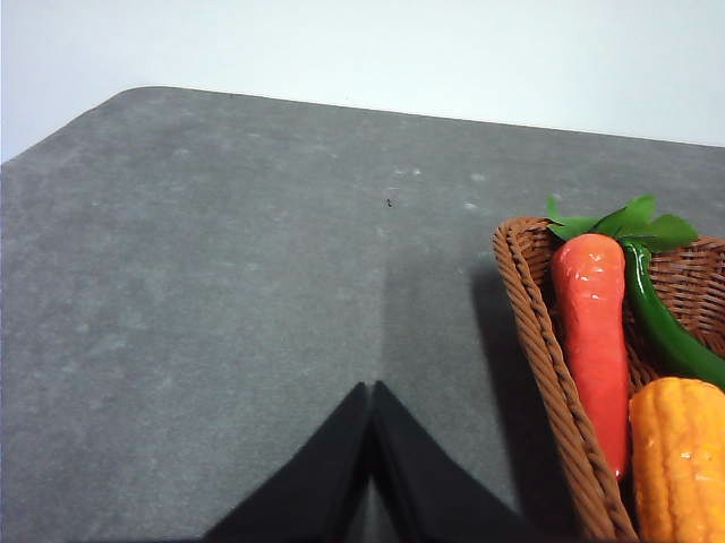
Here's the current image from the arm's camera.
> Compute the depth of the spot at (694,489) in camera coordinates.
[A] 90 millimeters
[B] 385 millimeters
[C] 797 millimeters
[D] 186 millimeters
[D]
> Tell me the distance between the spot at (54,101) and the spot at (484,100).
[A] 978 millimeters
[B] 596 millimeters
[B]
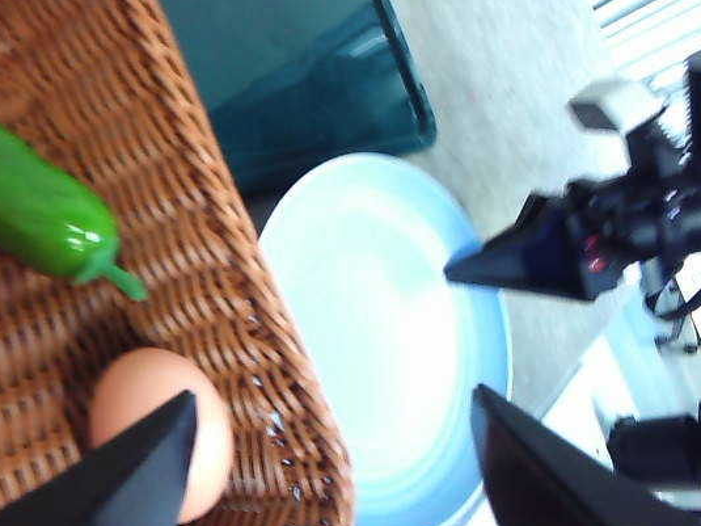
> Compute the depth of the spot at (190,15) in camera coordinates.
[A] 314 millimeters
[B] 187 millimeters
[C] 111 millimeters
[A]
> Tell me the distance between the spot at (391,405) and the spot at (88,307).
[A] 38 millimeters
[B] 182 millimeters
[C] 83 millimeters
[D] 398 millimeters
[B]
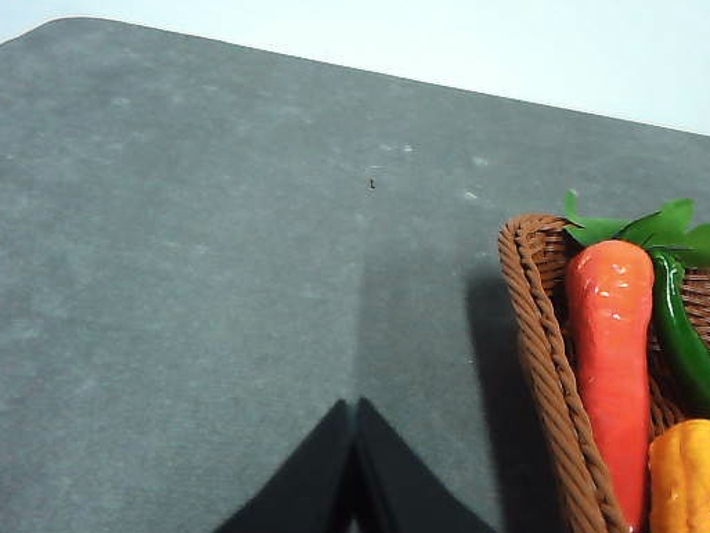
> Compute the depth of the spot at (72,134) in camera coordinates.
[A] 458 millimeters
[B] 2032 millimeters
[C] 965 millimeters
[A]
> Tell me the distance between the spot at (116,72) and the spot at (462,313).
[A] 90 millimeters
[B] 408 millimeters
[C] 42 millimeters
[D] 191 millimeters
[B]
